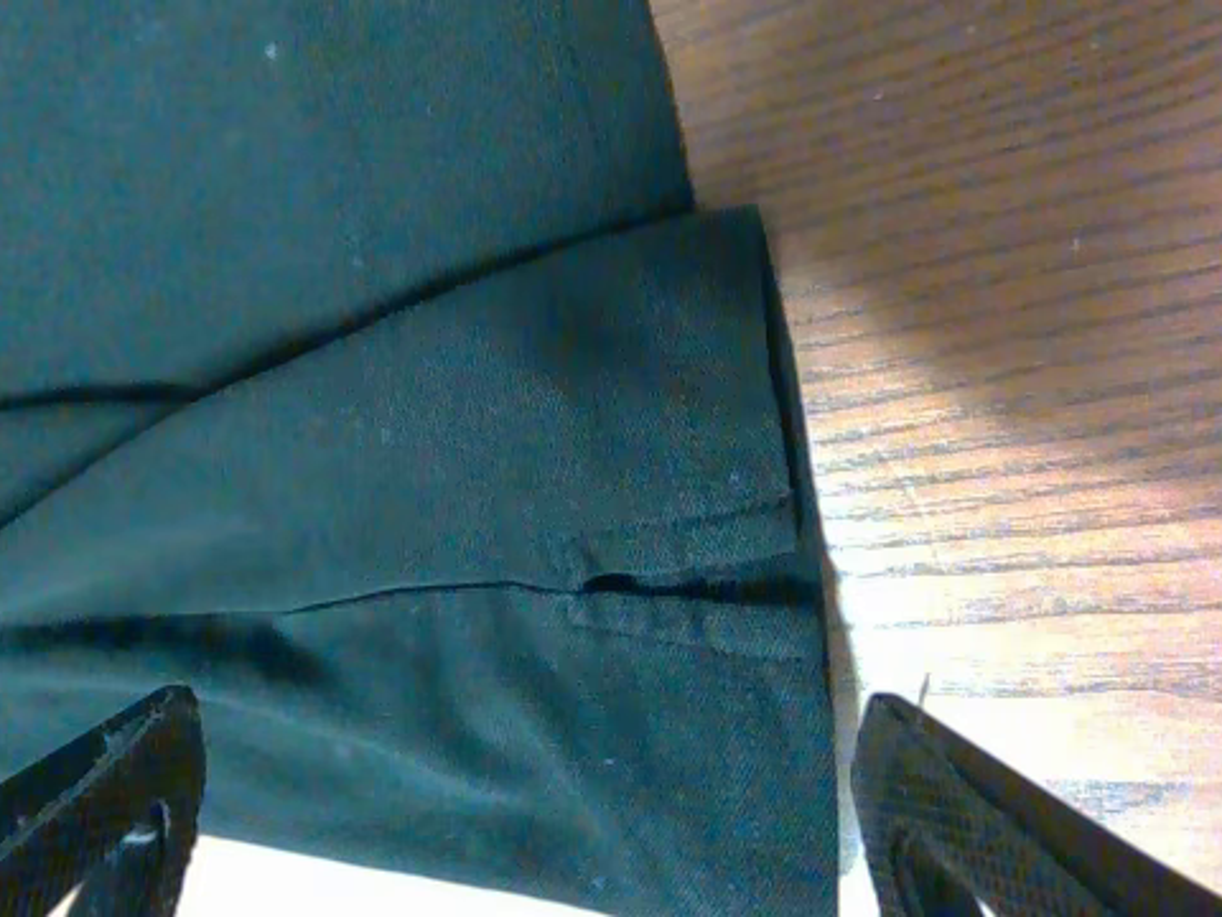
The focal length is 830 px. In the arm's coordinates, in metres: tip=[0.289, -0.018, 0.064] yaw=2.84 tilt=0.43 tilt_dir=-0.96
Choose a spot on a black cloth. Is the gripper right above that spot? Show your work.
Black cloth: at (263, 380)
Spot straight below the gripper: (661, 571)
Offset right in the picture ≈ -0.093 m
Offset up in the picture ≈ 0.035 m
Picture right, in the arm's axes = (cos(yaw), sin(yaw)) = (cos(2.84), sin(2.84)) = (-0.955, 0.297)
Picture up, in the arm's axes = (-sin(yaw), cos(yaw)) = (-0.297, -0.955)
Move = offset right × picture right + offset up × picture up = -0.093 × (-0.955, 0.297) + 0.035 × (-0.297, -0.955) = (0.078, -0.061) m
Goal = tip + move = (0.289, -0.018) + (0.078, -0.061) = (0.367, -0.079) m
Length of the move = √(0.078² + (-0.061)²) = 0.099 m
Lined up (within 0.02 m)? 0.099 ≥ 0.02, so no
